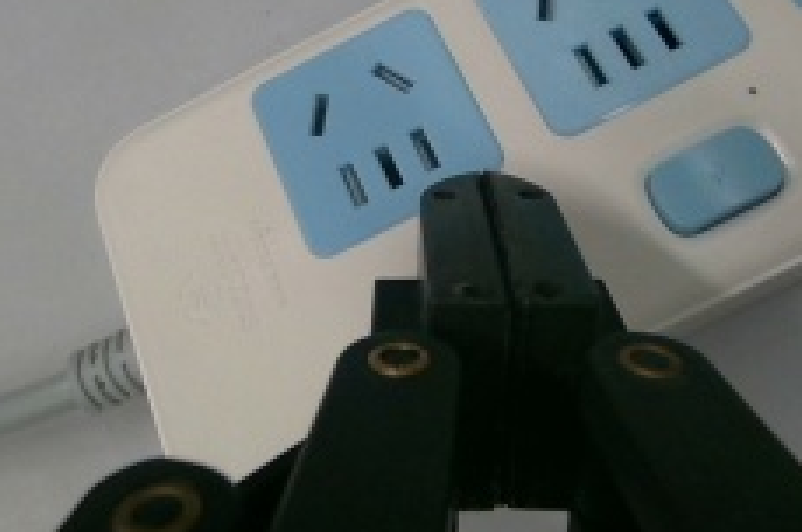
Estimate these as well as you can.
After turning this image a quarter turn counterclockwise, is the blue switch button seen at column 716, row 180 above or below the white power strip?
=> above
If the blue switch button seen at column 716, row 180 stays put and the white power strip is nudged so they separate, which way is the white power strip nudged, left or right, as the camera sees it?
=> left
